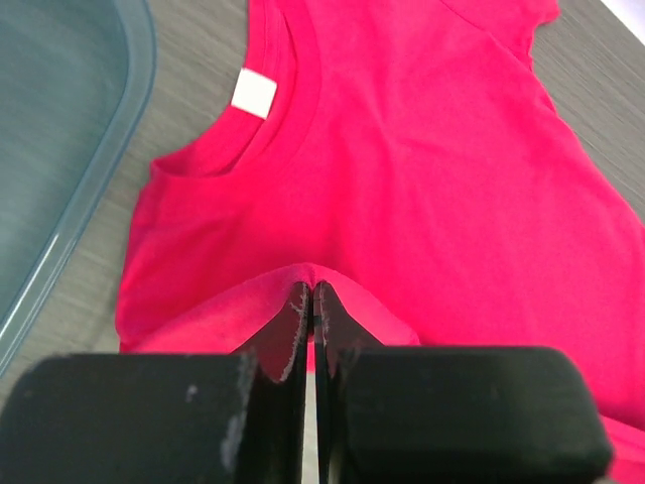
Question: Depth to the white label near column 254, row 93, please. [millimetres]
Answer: 285mm

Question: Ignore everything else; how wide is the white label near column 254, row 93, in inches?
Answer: 1.1in

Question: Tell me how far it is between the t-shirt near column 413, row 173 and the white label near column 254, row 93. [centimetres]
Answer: 14.4cm

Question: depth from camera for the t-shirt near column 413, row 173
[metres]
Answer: 0.334m

